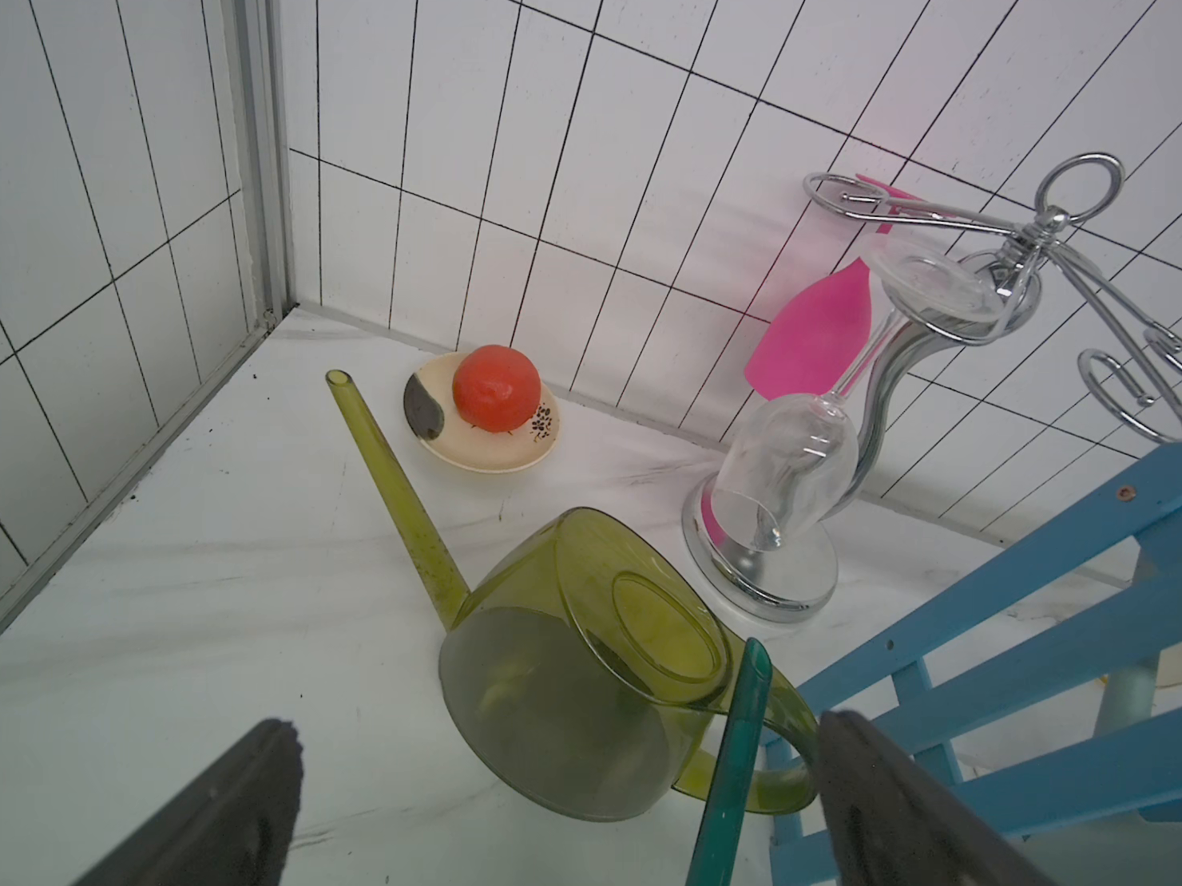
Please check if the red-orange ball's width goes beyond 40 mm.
Yes.

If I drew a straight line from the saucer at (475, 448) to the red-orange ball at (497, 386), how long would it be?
About 58 mm.

